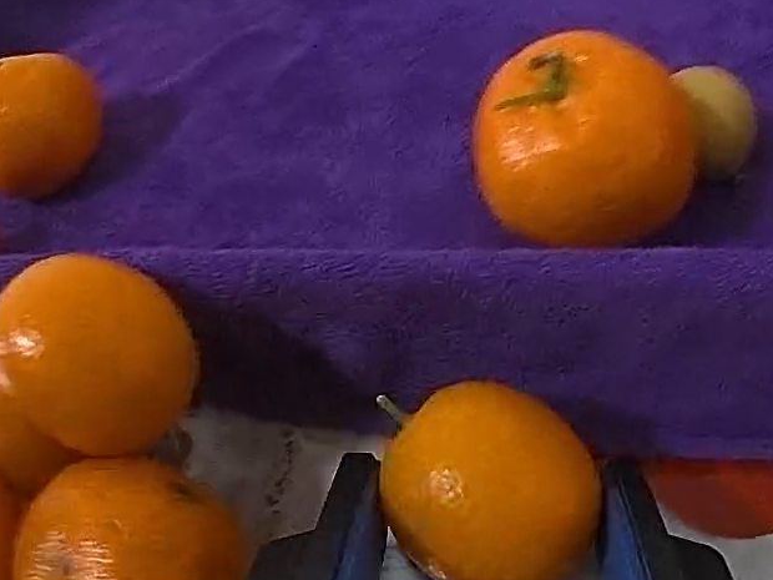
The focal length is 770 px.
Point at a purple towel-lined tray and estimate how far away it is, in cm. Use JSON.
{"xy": [353, 34], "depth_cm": 22.5}
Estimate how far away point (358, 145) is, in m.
0.190
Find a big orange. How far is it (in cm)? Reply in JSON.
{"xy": [584, 137], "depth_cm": 13.0}
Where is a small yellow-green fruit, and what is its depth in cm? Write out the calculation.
Position in the image: (717, 119)
Opposite edges: (705, 67), (738, 173)
Apparent size = √((738 - 705)² + (173 - 67)²) = 111 px
True size ≈ 2.4 cm
Depth = focal length × true size / apparent size = 770 × 2.4 / 111 = 16.6 cm
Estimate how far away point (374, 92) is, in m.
0.203
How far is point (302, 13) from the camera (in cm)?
23.9
